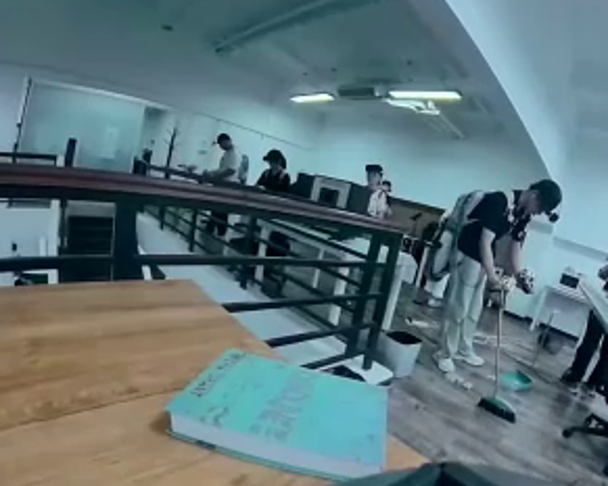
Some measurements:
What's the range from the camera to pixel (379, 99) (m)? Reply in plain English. From where the picture was taken, pixel (379, 99) is about 4.516 metres away.
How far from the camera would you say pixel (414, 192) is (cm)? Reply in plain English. The distance between the lens and pixel (414, 192) is 483.6 centimetres.
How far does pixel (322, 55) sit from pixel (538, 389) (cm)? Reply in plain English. Taking depth into account, pixel (538, 389) and pixel (322, 55) are 538.4 centimetres apart.
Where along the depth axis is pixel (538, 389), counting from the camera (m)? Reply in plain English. In camera coordinates, pixel (538, 389) has a depth of 1.791 metres.
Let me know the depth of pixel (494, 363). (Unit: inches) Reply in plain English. Relative to the camera, pixel (494, 363) sits at a depth of 86.8 inches.
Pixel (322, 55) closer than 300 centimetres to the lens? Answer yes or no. no
